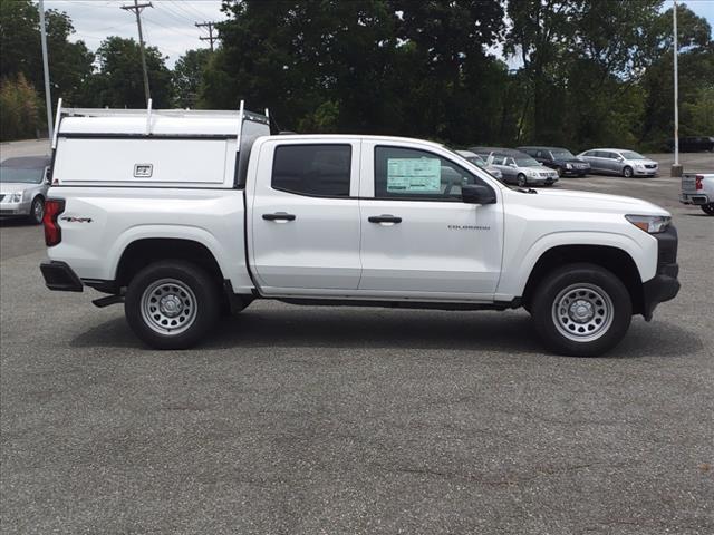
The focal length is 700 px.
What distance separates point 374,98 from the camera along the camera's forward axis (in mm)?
52281

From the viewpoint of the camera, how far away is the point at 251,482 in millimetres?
3947

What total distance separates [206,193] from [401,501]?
3706 millimetres

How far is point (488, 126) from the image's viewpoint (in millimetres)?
57344

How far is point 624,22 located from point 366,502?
63836 millimetres

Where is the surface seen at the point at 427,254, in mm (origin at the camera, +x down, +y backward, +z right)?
(-114, -6219, 629)

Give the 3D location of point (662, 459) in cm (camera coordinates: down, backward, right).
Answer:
(113, -412, 179)

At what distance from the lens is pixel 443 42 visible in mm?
53031

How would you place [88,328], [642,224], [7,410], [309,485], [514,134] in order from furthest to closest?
1. [514,134]
2. [88,328]
3. [642,224]
4. [7,410]
5. [309,485]

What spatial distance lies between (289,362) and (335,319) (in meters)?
1.77

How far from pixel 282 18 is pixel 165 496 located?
157 ft

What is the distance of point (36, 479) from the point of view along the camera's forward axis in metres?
4.06

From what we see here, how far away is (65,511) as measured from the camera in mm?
3688

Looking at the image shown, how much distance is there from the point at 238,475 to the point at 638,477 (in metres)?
2.26

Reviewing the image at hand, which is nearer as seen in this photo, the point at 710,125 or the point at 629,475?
the point at 629,475

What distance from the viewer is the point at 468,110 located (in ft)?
181

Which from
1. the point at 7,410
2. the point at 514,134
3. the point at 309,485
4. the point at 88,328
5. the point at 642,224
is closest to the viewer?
the point at 309,485

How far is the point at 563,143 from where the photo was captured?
60.1m

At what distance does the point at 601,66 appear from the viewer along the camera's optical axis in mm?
60969

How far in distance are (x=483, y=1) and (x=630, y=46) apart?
16.7 meters

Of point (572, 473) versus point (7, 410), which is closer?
point (572, 473)

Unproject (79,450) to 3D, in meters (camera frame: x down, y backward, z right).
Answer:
(1.16, -4.43, -1.75)

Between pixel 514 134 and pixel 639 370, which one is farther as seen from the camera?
pixel 514 134
